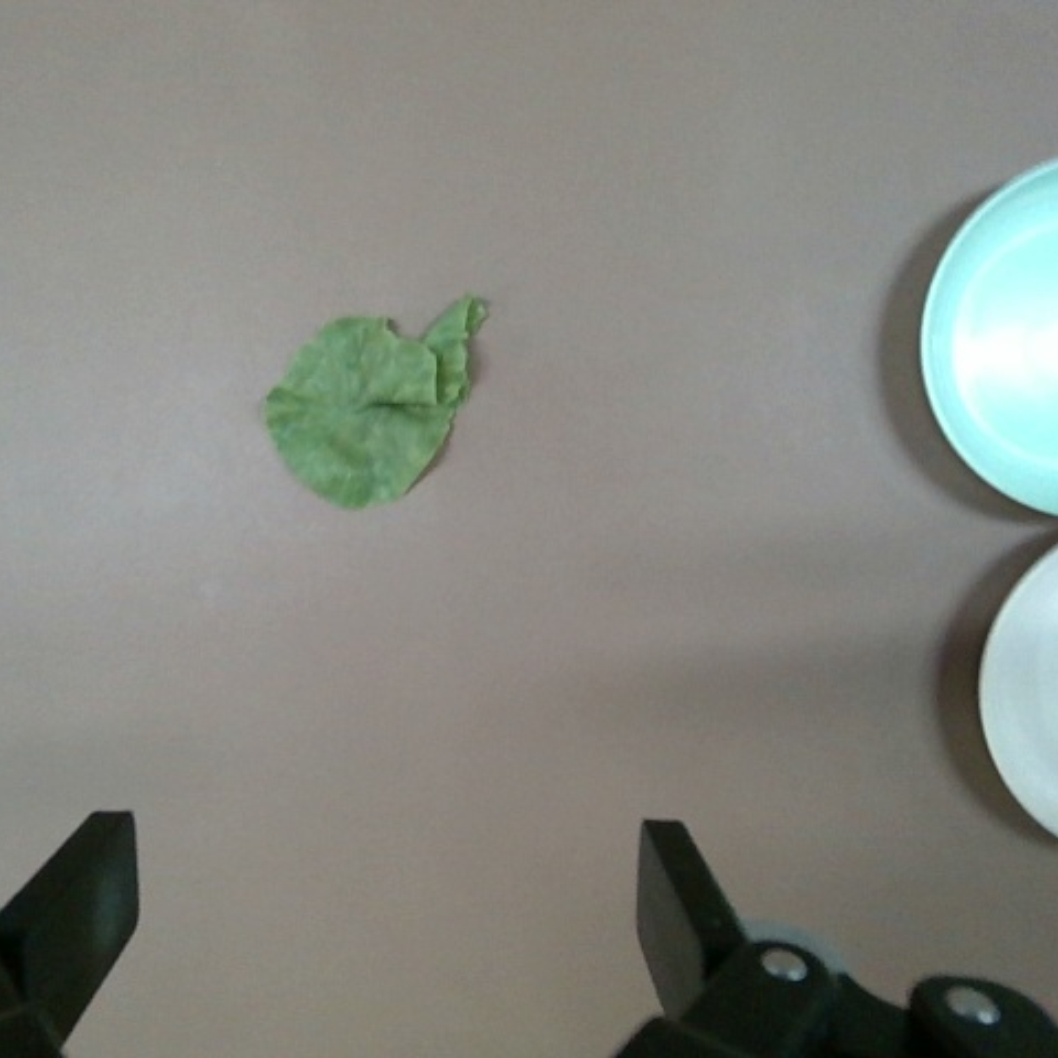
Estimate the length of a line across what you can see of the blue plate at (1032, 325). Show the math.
Physical span ≈ 18.1 cm
Edge pixels: (1031, 173), (1031, 505)
Span in pixels = 505 - 173 = 332 px
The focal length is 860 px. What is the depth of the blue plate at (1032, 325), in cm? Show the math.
Depth = focal length · physical span / span in pixels = 860 · 18.1 / 332 = 46.9 cm
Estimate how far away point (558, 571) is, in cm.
51.4
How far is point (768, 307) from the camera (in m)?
0.50
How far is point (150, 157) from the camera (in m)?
0.52
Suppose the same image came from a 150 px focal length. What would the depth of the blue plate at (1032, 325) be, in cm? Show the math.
Depth = focal length · physical span / span in pixels = 150 · 18.1 / 332 = 8.2 cm
